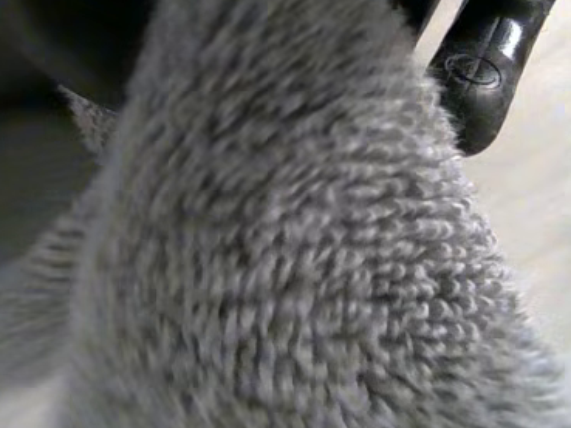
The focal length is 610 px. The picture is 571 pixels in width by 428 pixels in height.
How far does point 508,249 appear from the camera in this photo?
68.6 centimetres

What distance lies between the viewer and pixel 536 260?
686 millimetres

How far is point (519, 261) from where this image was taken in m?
0.683

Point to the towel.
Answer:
[283,260]

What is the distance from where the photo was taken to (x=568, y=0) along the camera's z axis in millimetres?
766

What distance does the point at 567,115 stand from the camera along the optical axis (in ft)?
2.409

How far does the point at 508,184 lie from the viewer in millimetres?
703
